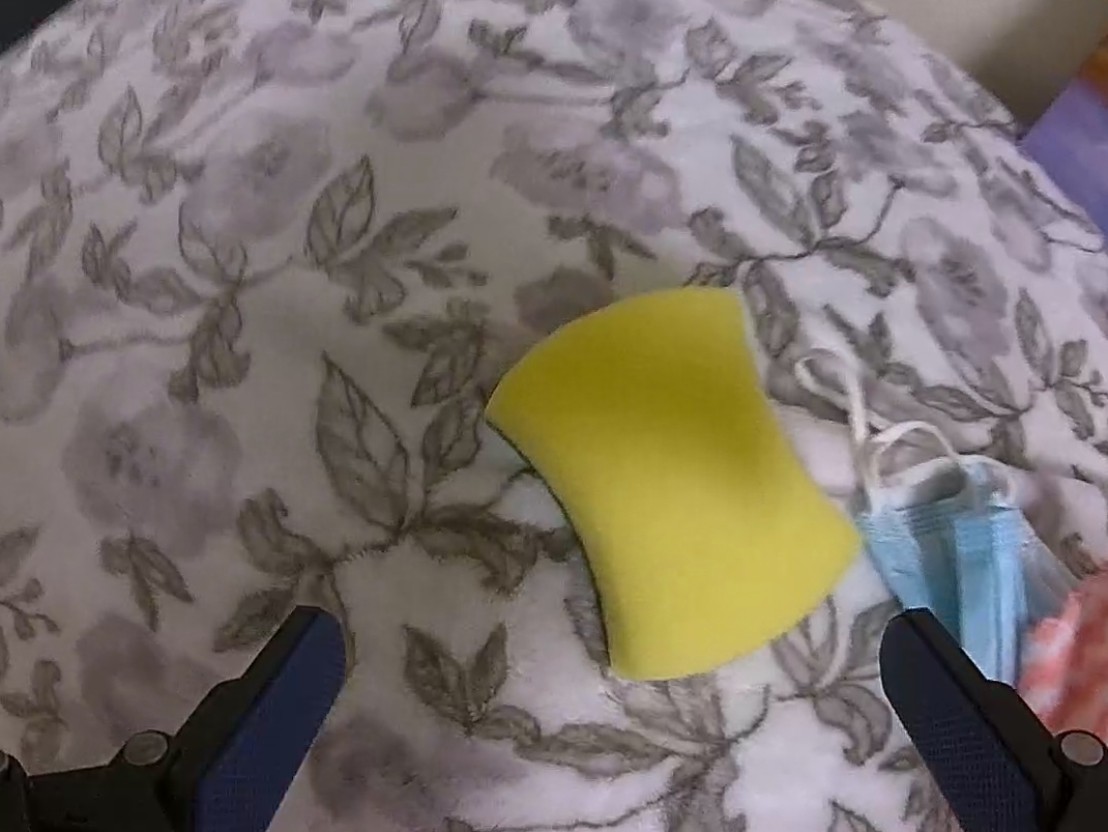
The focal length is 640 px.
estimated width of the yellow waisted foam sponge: 62 mm
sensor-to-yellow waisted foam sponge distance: 160 mm
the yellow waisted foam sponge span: 100 mm
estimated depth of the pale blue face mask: 178 mm
